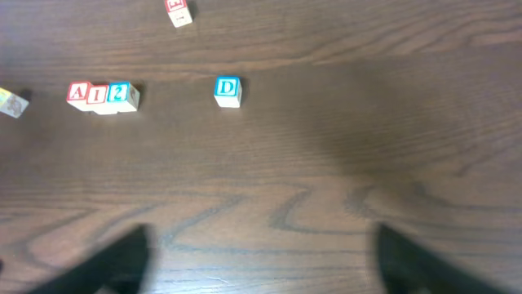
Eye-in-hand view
Checking: how far is the block at [227, 92] from my camera right now? Answer in a sentence.
=> The camera is separated from the block at [227, 92] by 0.35 m.
Operator question: is the block at [227, 92] to the gripper's left in this view?
=> Yes.
